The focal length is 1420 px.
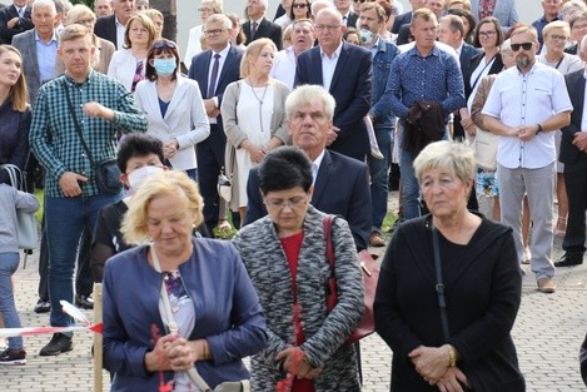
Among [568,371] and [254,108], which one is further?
[254,108]

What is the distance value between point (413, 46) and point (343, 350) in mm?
6952

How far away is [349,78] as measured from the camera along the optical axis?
12.1m

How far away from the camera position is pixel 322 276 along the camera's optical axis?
6231mm

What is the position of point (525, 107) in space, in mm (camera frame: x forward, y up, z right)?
(11594, 726, 1892)

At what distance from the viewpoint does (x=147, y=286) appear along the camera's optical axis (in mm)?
5634

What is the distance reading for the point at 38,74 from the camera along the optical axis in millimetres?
12836

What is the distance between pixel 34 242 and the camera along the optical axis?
30.4ft

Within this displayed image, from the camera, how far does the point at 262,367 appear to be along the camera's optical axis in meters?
6.23

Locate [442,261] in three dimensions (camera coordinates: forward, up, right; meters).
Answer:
(6.01, -0.28, 0.63)

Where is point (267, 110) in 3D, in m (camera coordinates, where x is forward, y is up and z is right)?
(11.59, 0.70, -0.22)

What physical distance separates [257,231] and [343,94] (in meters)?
5.88

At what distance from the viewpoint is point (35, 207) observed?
368 inches

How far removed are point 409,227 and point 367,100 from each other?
5.97m

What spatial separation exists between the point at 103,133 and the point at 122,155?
5.60ft

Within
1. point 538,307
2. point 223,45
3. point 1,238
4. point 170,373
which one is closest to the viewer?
point 170,373

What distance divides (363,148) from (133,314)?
672 cm

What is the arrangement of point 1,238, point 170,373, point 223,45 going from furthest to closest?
1. point 223,45
2. point 1,238
3. point 170,373

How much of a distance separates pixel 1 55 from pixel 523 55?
14.2ft

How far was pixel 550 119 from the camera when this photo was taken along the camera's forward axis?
11522mm

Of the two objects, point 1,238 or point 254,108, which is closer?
point 1,238

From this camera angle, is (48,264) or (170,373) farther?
(48,264)

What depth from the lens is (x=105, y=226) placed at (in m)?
7.54
